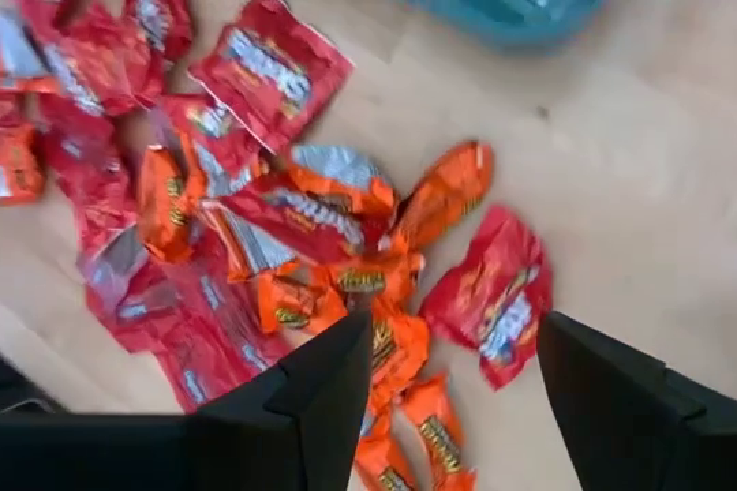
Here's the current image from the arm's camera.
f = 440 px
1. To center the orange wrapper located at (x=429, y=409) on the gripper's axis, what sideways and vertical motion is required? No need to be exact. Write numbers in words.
zero inches to the left, five inches down
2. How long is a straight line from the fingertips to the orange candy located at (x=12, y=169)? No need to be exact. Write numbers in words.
sixteen inches
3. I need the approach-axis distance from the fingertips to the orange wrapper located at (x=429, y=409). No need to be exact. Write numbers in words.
four inches
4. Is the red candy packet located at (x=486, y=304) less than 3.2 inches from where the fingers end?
no
